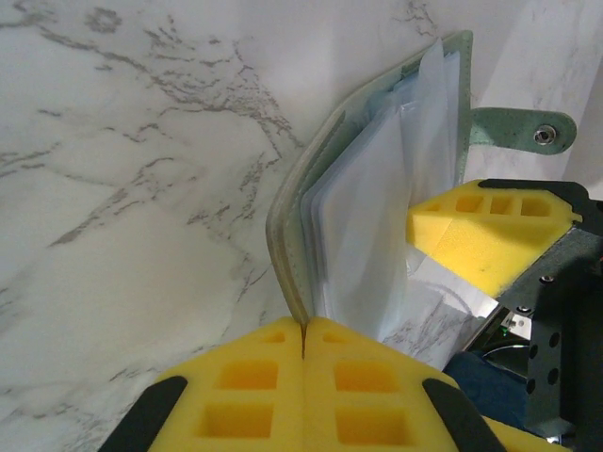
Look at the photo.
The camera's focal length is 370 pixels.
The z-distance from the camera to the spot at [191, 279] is 9.5 centimetres.
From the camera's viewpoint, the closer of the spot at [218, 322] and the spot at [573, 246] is the spot at [218, 322].
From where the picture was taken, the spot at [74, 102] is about 6.4 centimetres away.
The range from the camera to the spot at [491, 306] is 42.7 centimetres.
